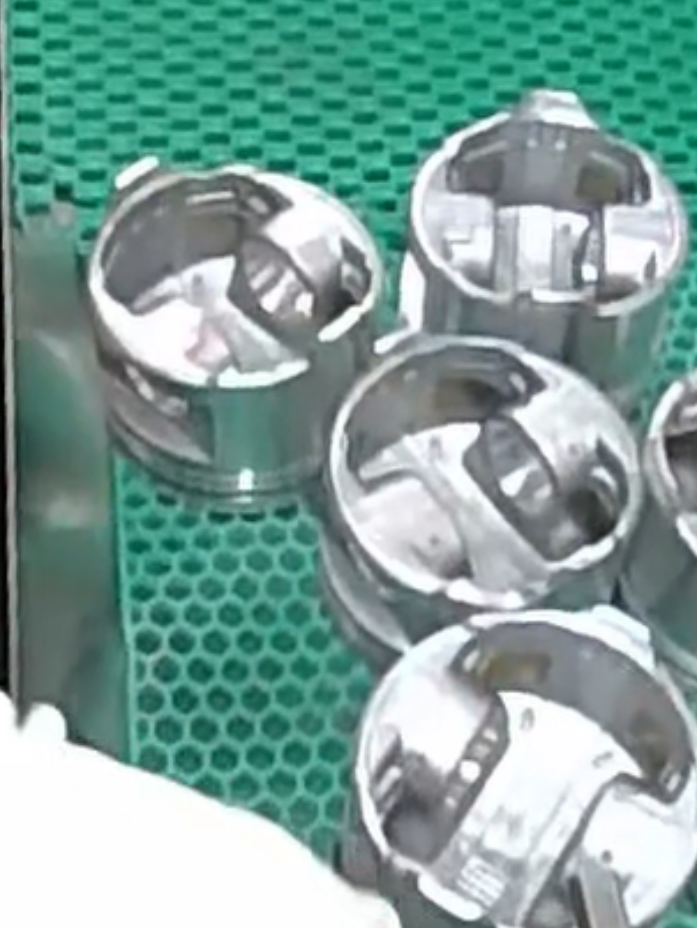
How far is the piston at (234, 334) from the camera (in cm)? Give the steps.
Edges: (234, 165), (234, 509)
Actual size ~ 12.4 cm
Size in pixels = 509 - 165 = 344 px
Focal length ~ 1630 px
Distance = focal length * actual size / size in pixels = 1630 * 12.4 / 344 = 58.8 cm
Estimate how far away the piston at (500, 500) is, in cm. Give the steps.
Edges: (395, 335), (395, 658)
Actual size ~ 10.7 cm
Size in pixels = 658 - 335 = 323 px
Distance = focal length * actual size / size in pixels = 1630 * 10.7 / 323 = 54.0 cm
